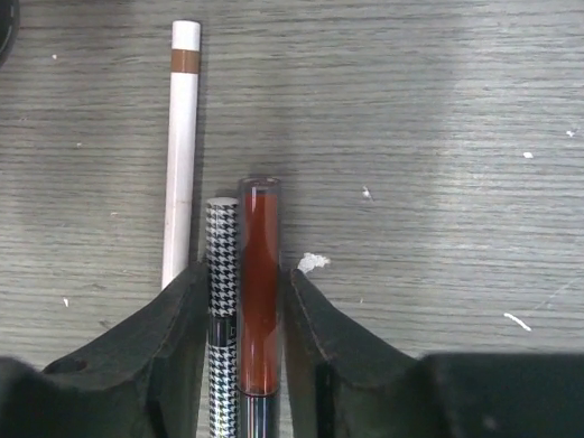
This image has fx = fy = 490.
Estimate the real-world distance between the surface at 173,198 and the surface at 79,296.
(A) 14 mm
(B) 93 mm
(C) 49 mm
(D) 26 mm
C
From where this photo was taken, how far away is the surface at 231,193?
(A) 145 mm
(B) 283 mm
(C) 1082 mm
(D) 554 mm
A
Of the surface at 202,397 and the surface at 369,425, which is a longer way from the camera?
(A) the surface at 202,397
(B) the surface at 369,425
A
How much distance separates the camera from the surface at 395,240?
(A) 148 mm
(B) 317 mm
A
What's the depth to the surface at 79,296?
(A) 338 mm
(B) 156 mm
B
Check: the surface at 173,198 nearer than 240 mm to camera?
(A) Yes
(B) No
A
Give me the depth of the surface at 122,45.
(A) 244 mm
(B) 134 mm
B
